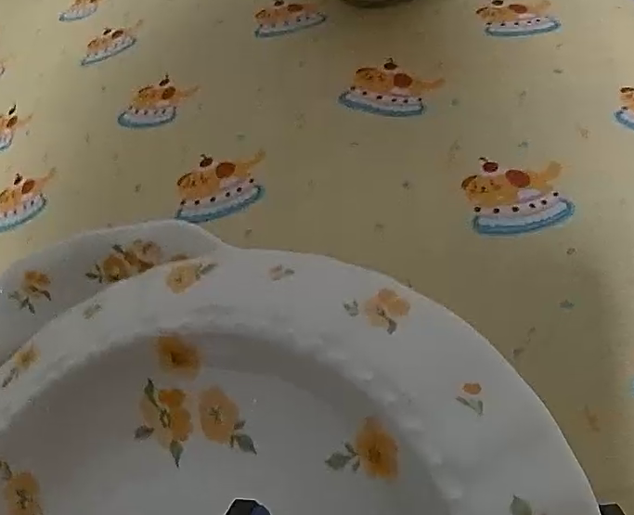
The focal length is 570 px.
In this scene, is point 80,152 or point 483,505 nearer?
point 483,505

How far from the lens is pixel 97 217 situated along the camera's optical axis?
239mm

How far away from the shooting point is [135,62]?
297 mm

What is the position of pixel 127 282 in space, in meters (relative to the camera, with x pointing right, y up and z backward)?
(-0.054, -0.005, -0.157)

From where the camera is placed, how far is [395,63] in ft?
0.811

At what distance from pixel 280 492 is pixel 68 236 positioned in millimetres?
166

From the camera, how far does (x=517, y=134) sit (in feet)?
0.696

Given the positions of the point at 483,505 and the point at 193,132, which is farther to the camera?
the point at 193,132

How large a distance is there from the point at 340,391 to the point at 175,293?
54 millimetres

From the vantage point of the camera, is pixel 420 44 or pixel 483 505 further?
pixel 420 44

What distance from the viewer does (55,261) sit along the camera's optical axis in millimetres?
185

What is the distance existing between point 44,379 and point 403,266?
0.391 feet

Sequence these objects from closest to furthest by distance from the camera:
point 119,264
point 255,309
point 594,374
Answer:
point 255,309 < point 594,374 < point 119,264

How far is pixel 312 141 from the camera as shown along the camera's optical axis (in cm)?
23.0

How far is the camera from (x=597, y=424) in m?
0.149

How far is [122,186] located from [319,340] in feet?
0.519

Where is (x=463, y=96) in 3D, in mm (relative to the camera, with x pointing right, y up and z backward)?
(58, 69, -229)

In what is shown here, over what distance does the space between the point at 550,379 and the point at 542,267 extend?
4.0 centimetres

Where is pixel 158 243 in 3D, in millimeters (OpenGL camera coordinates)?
(-50, 6, -176)

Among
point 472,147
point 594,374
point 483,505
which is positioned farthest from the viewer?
point 472,147

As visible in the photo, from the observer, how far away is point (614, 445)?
0.144 m

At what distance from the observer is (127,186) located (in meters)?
0.244
